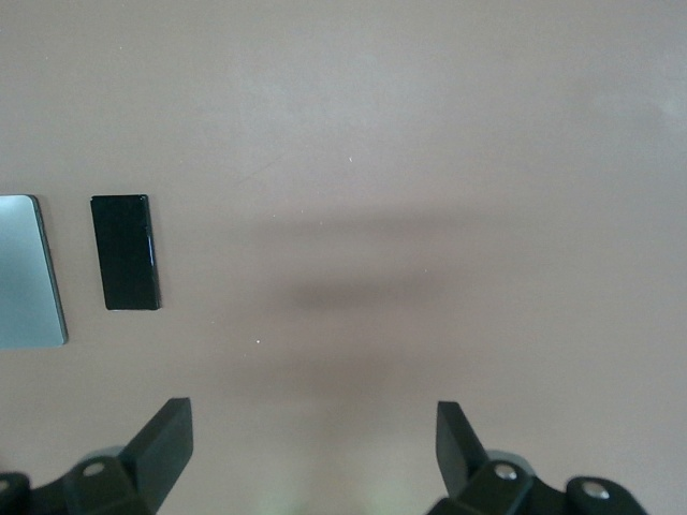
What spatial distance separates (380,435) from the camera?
627mm

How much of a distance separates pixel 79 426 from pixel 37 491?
25.04 inches

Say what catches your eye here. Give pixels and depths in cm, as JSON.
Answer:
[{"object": "phone", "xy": [126, 251], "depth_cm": 55.1}]

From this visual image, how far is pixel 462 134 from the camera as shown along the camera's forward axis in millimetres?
528

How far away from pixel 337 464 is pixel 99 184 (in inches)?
20.70

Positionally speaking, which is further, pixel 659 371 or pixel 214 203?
pixel 659 371

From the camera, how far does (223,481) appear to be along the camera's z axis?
0.642 m

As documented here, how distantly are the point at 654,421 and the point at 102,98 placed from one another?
0.902 meters

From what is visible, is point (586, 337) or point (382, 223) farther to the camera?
point (586, 337)

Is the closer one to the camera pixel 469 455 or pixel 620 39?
pixel 469 455

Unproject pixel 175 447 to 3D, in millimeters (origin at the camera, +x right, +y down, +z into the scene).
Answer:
(-56, 62, 135)

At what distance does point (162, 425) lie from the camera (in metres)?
0.128

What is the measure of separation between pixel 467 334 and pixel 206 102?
0.466 m

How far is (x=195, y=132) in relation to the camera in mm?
521

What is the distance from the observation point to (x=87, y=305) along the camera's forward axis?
22.54 inches

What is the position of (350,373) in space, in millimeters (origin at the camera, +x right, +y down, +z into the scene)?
(6, 167, 603)

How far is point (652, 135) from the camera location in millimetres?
532

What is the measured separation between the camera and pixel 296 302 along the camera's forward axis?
1.892ft
